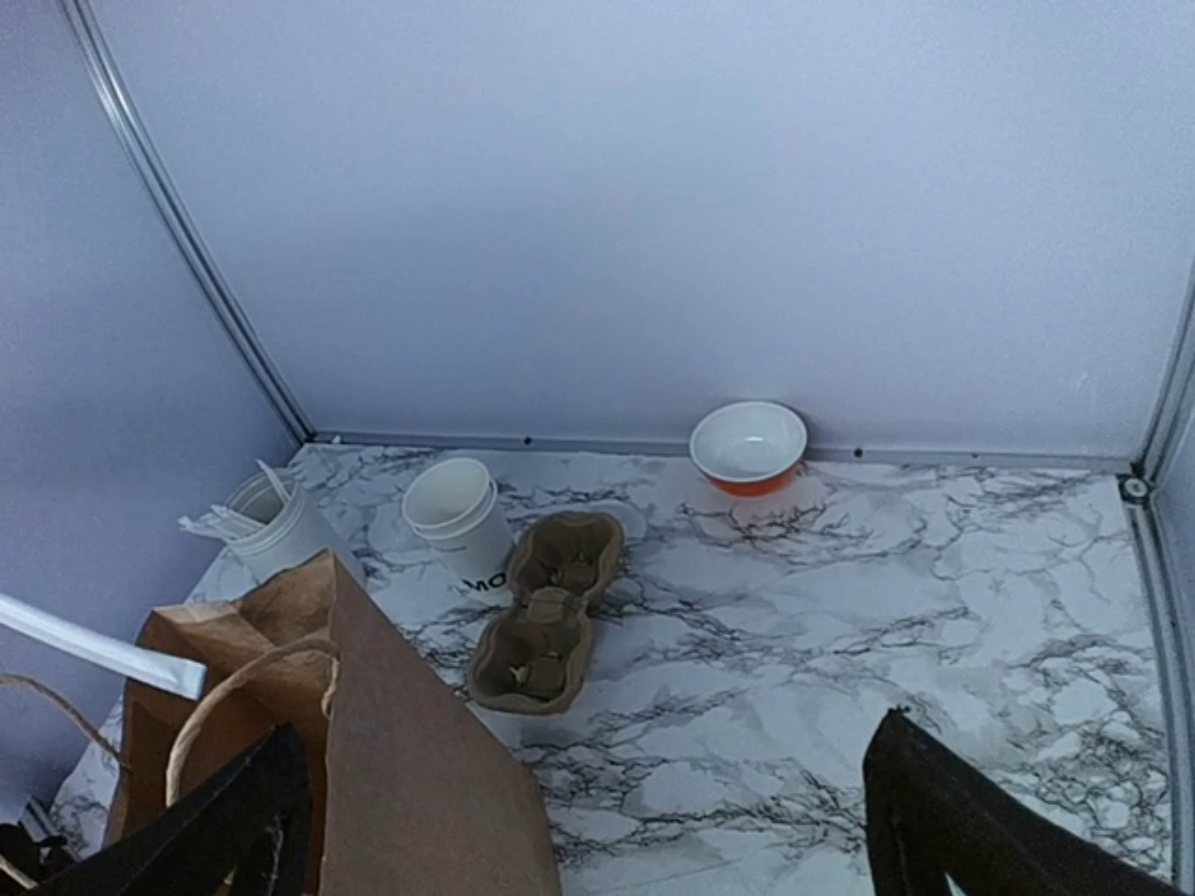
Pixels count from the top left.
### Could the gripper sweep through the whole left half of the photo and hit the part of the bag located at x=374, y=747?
yes

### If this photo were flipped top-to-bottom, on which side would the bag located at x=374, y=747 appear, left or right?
left

